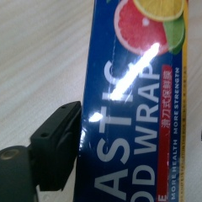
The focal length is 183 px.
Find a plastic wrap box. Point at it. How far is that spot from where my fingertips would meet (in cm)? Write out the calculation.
Where the fingertips would meet: pixel (141, 113), depth ~ 11.4 cm
Plastic wrap box: pixel (136, 104), depth ~ 8.1 cm
Forward = object depth - fingertip depth = 8.1 - 11.4 = -3.3 cm
Right of the fingertips ~ -0.5 cm
Down from the fingertips ~ -0.6 cm
Total distance = sqrt(forward**2 + right**2 + down**2) = sqrt((-3.3)**2 + (-0.5)**2 + (-0.6)**2) = 3.4 cm
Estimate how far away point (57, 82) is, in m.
0.13
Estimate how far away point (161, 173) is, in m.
0.08
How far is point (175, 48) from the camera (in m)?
0.09
